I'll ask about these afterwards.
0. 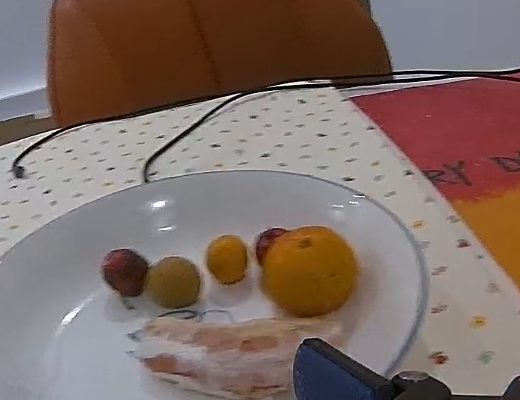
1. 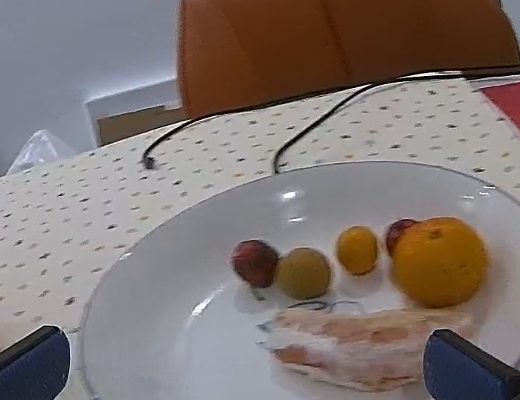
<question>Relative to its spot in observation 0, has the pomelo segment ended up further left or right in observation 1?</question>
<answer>right</answer>
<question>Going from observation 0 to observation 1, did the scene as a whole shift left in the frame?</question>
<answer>no</answer>
